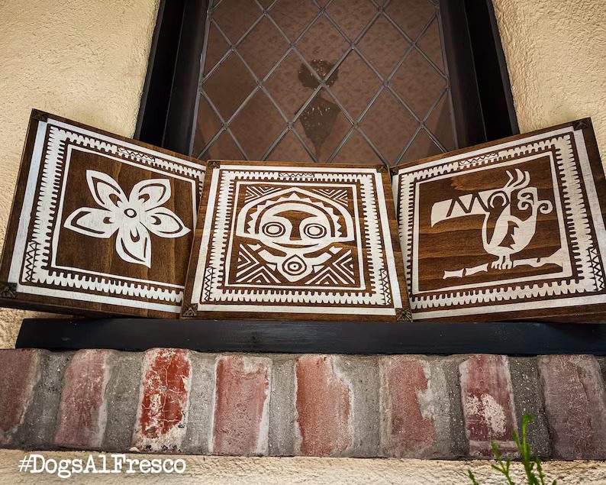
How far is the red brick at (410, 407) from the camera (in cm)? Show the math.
Edge pixels: (406, 356), (409, 458)
Physical size ≈ 16.5 cm
Size in the image = sqrt((409 - 406)^2 + (458 - 356)^2) = 102 px
Focal length ≈ 460 px
Depth = focal length * physical size / size in the image = 460 * 16.5 / 102 = 74.4 cm
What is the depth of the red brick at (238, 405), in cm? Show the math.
Edge pixels: (244, 355), (239, 455)
Physical size ≈ 16.3 cm
Size in the image = sqrt((244 - 239)^2 + (455 - 355)^2) = 100 px
Depth = focal length * physical size / size in the image = 460 * 16.3 / 100 = 75.0 cm
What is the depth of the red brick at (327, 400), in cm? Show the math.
Edge pixels: (322, 355), (325, 455)
Physical size ≈ 16.3 cm
Size in the image = sqrt((325 - 322)^2 + (455 - 355)^2) = 100 px
Depth = focal length * physical size / size in the image = 460 * 16.3 / 100 = 75.0 cm
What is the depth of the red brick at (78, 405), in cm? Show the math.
Edge pixels: (93, 350), (78, 448)
Physical size ≈ 16.4 cm
Size in the image = sqrt((93 - 78)^2 + (448 - 350)^2) = 99 px
Depth = focal length * physical size / size in the image = 460 * 16.4 / 99 = 76.2 cm
